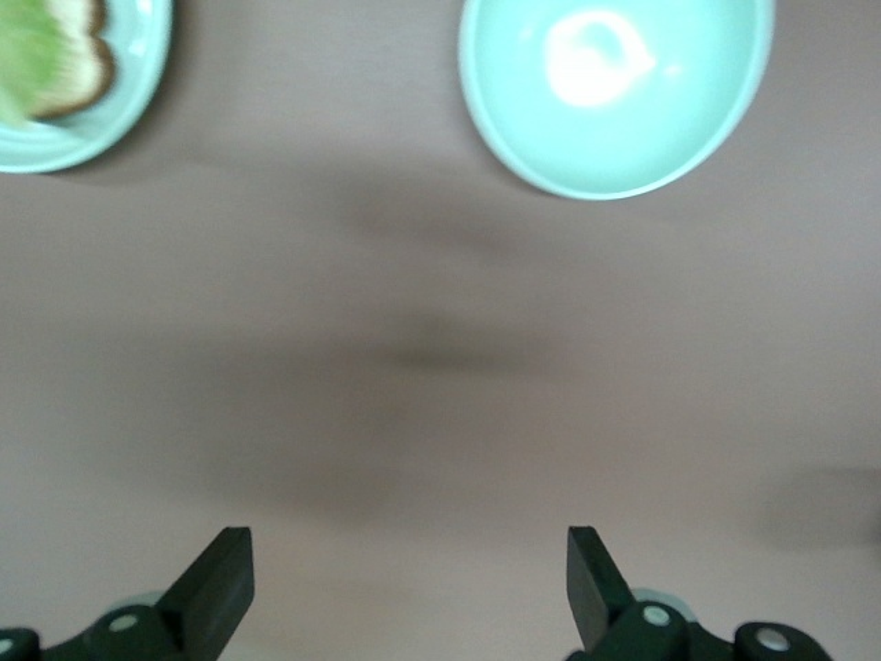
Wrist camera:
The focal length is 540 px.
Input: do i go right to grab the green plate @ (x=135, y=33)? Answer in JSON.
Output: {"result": false}
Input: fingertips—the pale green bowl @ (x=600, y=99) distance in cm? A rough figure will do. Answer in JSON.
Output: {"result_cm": 24}
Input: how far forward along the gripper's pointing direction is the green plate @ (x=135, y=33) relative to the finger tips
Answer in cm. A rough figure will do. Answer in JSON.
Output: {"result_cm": 13}
